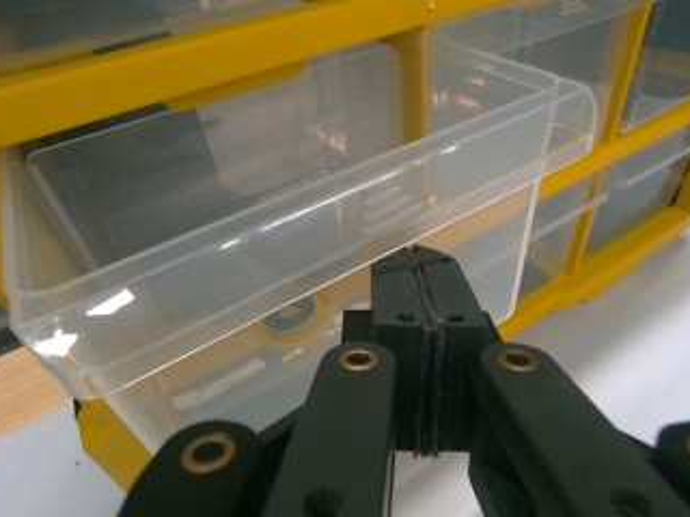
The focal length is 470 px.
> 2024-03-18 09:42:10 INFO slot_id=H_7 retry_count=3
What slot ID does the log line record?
The log line records the slot ID H_7.
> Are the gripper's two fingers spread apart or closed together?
The two fingers are closed together.
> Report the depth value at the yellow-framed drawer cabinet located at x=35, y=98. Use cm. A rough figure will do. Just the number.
10
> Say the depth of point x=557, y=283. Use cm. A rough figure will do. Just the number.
29
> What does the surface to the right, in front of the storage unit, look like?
It is a plain, pale white or light grey surface.
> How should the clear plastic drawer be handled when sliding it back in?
Push it gently and evenly on its front so that it stays level and doesn't jam.
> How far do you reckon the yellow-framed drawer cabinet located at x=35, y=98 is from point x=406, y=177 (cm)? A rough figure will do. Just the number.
8
